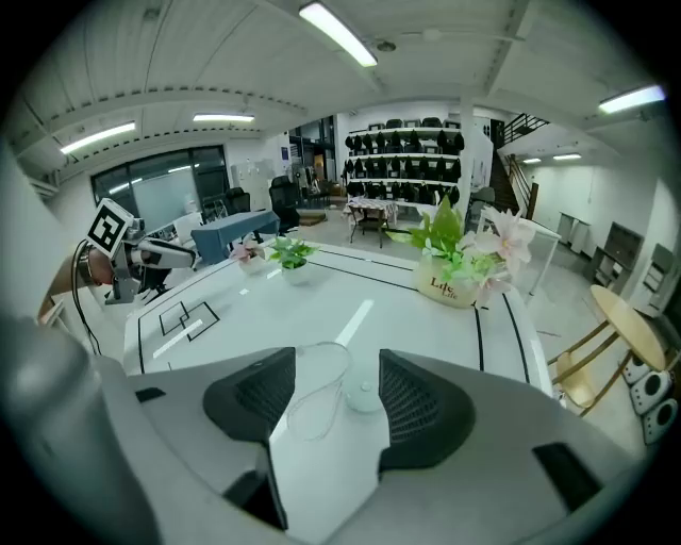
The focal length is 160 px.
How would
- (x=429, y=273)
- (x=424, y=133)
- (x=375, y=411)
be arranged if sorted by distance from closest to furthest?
(x=375, y=411)
(x=429, y=273)
(x=424, y=133)

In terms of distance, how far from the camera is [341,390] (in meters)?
0.156

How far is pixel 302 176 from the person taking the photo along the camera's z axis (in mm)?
4951

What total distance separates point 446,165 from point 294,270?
114.92 inches

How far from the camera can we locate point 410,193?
248.5 cm

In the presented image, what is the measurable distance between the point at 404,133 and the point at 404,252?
1.973 metres

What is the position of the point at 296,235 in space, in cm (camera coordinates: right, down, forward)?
(-87.3, -70.6, 319.9)

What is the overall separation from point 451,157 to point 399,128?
93.9 cm

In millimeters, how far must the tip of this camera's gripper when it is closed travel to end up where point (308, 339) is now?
129

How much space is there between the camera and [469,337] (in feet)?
0.622

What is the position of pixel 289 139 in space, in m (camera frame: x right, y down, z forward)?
(-1.658, -4.428, 4.446)

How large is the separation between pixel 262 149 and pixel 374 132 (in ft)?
11.738

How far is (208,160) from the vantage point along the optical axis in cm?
308.8

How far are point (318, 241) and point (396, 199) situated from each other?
1609 millimetres

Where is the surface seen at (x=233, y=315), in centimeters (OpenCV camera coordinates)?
(-19.7, 8.6, 26.4)

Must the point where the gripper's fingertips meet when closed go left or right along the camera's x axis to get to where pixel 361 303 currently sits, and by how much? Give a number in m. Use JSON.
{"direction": "right", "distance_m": 0.047}

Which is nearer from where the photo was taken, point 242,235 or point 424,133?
point 242,235

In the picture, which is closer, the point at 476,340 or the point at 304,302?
the point at 476,340

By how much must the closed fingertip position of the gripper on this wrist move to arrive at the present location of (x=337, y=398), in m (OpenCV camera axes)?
(0.006, 0.088, 0.041)

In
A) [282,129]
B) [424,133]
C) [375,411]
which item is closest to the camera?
[375,411]

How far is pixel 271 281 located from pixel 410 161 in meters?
2.860

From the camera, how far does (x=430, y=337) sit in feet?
0.668

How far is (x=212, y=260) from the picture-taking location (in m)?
1.405

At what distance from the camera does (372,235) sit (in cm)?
295.6

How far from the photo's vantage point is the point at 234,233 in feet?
4.353

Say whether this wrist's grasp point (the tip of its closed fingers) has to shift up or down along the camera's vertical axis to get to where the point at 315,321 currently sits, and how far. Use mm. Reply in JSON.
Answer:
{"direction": "down", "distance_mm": 31}

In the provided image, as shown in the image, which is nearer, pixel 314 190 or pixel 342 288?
pixel 342 288
